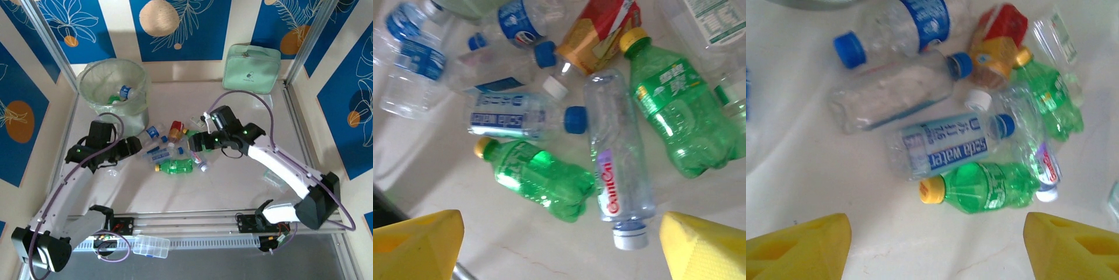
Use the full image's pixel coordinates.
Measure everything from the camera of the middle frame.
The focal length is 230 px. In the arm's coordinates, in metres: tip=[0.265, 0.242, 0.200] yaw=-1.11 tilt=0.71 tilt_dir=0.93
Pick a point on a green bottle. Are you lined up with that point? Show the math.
Green bottle: at (539, 178)
Where the gripper would land if it went straight down: (612, 195)
Offset right in the picture: about -0.077 m
Offset up in the picture: about 0.016 m
Picture right, in the arm's axes = (cos(yaw), sin(yaw)) = (cos(-1.11), sin(-1.11)) = (0.445, -0.896)
Picture up, in the arm's axes = (-sin(yaw), cos(yaw)) = (0.896, 0.445)
Move = offset right * picture right + offset up * picture up = -0.077 * (0.445, -0.896) + 0.016 * (0.896, 0.445) = (-0.020, 0.076) m
New position = tip + move = (0.265, 0.242) + (-0.020, 0.076) = (0.245, 0.318) m
Length of the move = sqrt((-0.020)^2 + 0.076^2) = 0.079 m
Lined up (within 0.02 m)? 0.079 >= 0.02, so no
